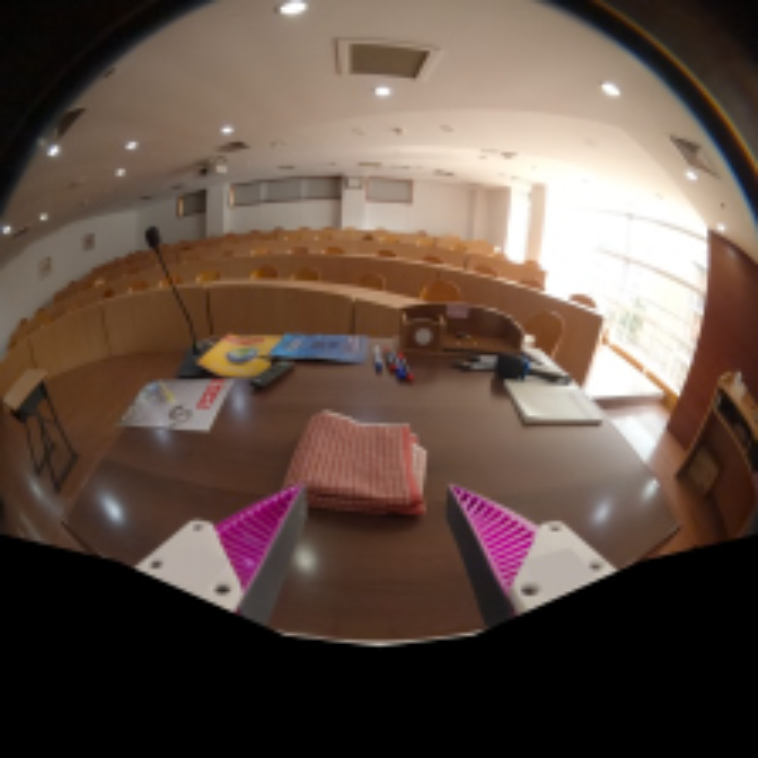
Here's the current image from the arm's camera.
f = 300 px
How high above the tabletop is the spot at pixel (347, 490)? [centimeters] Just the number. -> 4.0
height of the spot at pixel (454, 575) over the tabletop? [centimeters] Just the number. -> 0.0
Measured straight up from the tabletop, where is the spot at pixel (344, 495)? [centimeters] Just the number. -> 3.4
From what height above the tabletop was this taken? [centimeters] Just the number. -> 36.4
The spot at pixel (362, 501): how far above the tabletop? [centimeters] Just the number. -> 2.9
